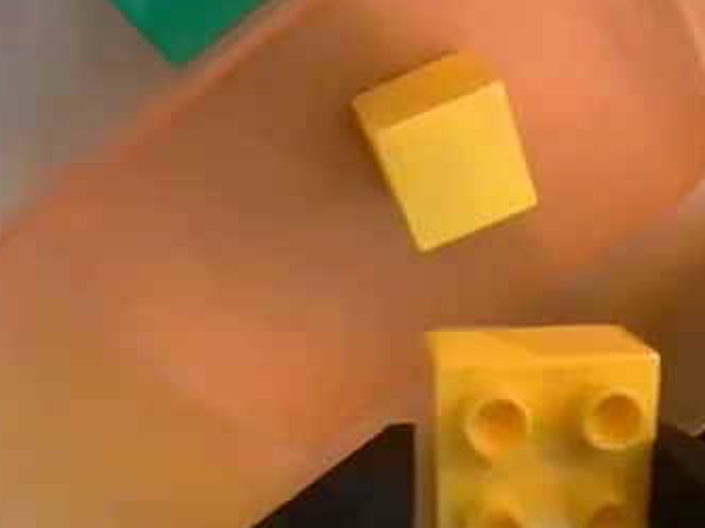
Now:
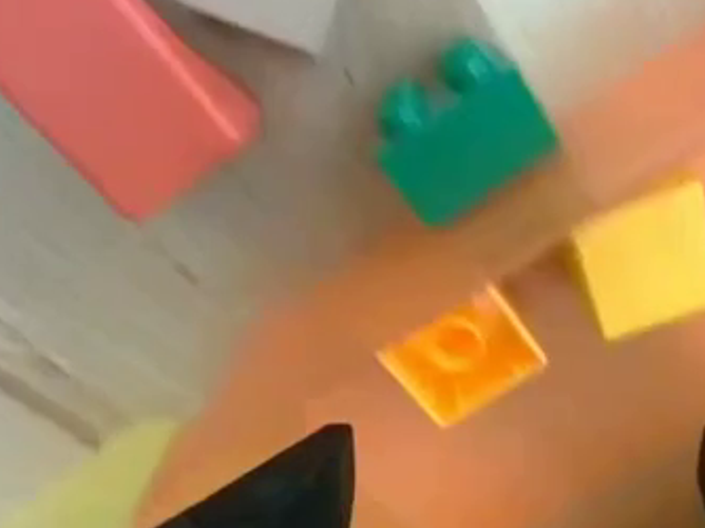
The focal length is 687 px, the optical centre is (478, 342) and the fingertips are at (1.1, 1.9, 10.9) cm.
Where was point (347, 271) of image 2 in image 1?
[110, 136]
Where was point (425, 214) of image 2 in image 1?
[165, 50]
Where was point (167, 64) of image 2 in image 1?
out of view
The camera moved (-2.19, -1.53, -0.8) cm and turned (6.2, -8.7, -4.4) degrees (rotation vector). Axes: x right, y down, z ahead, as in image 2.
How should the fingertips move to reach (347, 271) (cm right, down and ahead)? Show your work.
Same point in image 1: (110, 136)
Lens distortion: small
With the camera's turn undone = (110, 136) rotated by (-6.2, 8.7, 4.4) degrees = (255, 204)
Disparity in x = 255 - 347 = -92 px
Pixels from centre = 255 - 478 = -223 px
Depth = (focal length * move right - pixels from centre * move ahead) / disparity = (687 * (-2.19) - (-223) * (-0.8)) / (-92) = (-1504.53 - 178.4) / (-92) = -1682.93 / (-92) = 18.3 cm
Right of the camera = (x - centre x) * depth / focal length = (347 - 478) * 18.3 / 687 = -3.5 cm
Down from the camera = (y - centre y) * depth / focal length = (271 - 342) * 18.3 / 687 = -1.9 cm
Offset = (right, down, depth) - fingertips = (-3.5, -1.9, 18.3) - (1.1, 1.9, 10.9) = (-4.6, -3.8, 7.4) cm
Would closing now pinch that exact spot? no
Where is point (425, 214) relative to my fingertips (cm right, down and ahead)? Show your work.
Same point in image 1: (165, 50)
Lens distortion: small
With the camera's turn undone = (165, 50) rotated by (-6.2, 8.7, 4.4) degrees = (311, 130)
Disparity in x = 311 - 425 = -114 px
Pixels from centre = 311 - 478 = -167 px
Depth = (focal length * move right - pixels from centre * move ahead) / disparity = (687 * (-2.19) - (-167) * (-0.8)) / (-114) = (-1504.53 - 133.6) / (-114) = -1638.13 / (-114) = 14.4 cm
Right of the camera = (x - centre x) * depth / focal length = (425 - 478) * 14.4 / 687 = -1.1 cm
Down from the camera = (y - centre y) * depth / focal length = (214 - 342) * 14.4 / 687 = -2.7 cm
Offset = (right, down, depth) - fingertips = (-1.1, -2.7, 14.4) - (1.1, 1.9, 10.9) = (-2.2, -4.6, 3.5) cm
Would closing now pinch that exact spot? no
